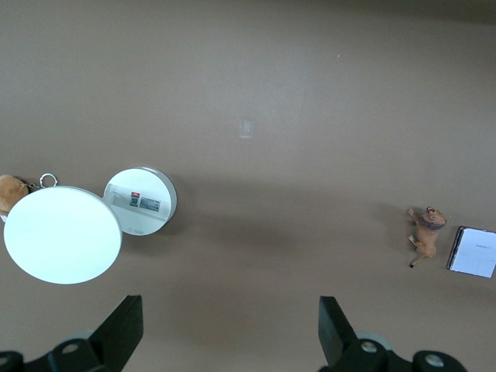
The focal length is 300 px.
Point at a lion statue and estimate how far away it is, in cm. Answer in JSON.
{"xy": [425, 233], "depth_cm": 50.3}
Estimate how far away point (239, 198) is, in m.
0.544
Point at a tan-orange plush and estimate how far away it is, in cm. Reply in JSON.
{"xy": [9, 192], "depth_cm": 50.5}
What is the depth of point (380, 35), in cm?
49.2
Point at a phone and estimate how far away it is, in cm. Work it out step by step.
Location: (473, 252)
Edge pixels: (469, 273), (477, 229)
Apparent span = √((477 - 469)² + (273 - 229)²) = 45 px
Real span ≈ 8.6 cm
Distance = focal length · real span / apparent span = 300 · 8.6 / 45 = 57.3 cm
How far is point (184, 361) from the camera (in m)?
0.605
